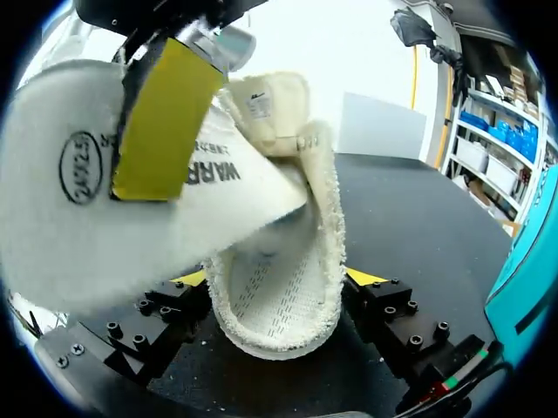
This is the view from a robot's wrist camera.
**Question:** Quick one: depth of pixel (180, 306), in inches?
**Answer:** 2.5 inches, roughly.

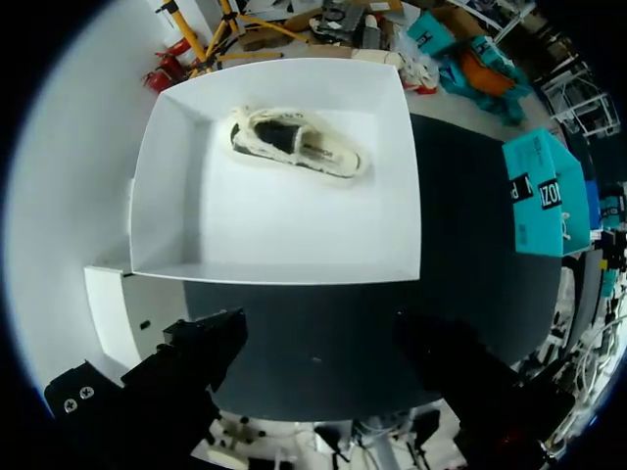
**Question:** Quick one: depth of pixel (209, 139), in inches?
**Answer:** 13.2 inches, roughly.

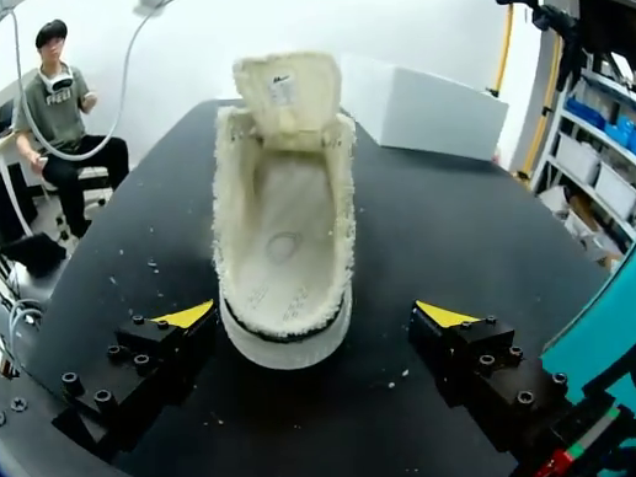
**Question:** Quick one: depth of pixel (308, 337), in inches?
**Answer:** 4.2 inches, roughly.

